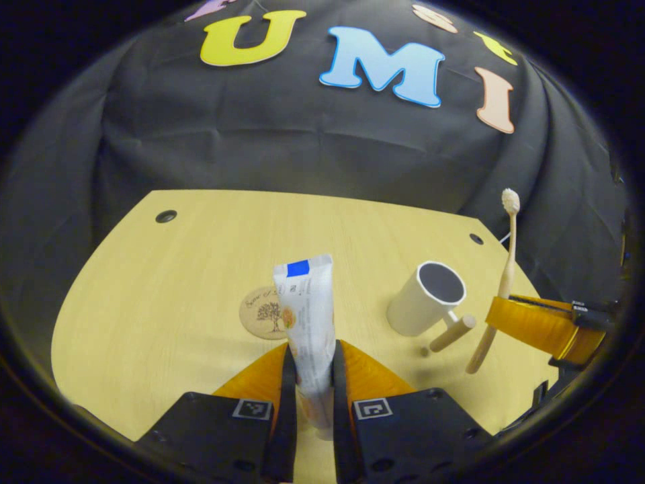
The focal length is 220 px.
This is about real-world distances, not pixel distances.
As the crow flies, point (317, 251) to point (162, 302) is 32 centimetres.
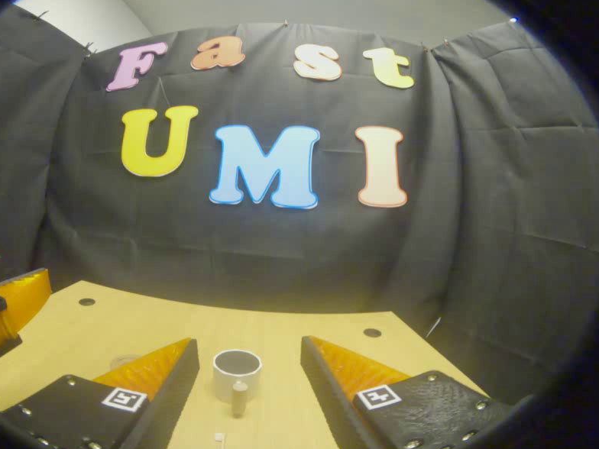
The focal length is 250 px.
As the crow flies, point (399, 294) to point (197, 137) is 85 centimetres.
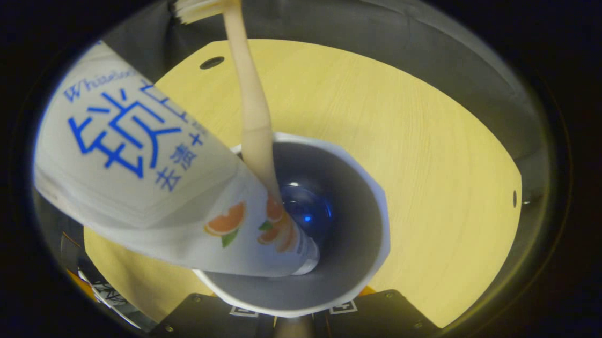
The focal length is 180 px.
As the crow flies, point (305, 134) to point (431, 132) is 20 centimetres.
